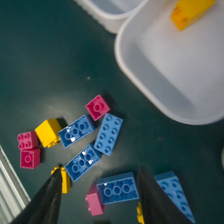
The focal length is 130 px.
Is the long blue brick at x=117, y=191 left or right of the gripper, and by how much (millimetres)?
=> 36 to the right
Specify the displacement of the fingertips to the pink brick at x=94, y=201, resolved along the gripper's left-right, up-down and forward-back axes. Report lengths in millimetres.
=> 3 to the left, 142 down, 56 forward
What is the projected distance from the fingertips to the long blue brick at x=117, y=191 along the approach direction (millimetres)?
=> 65
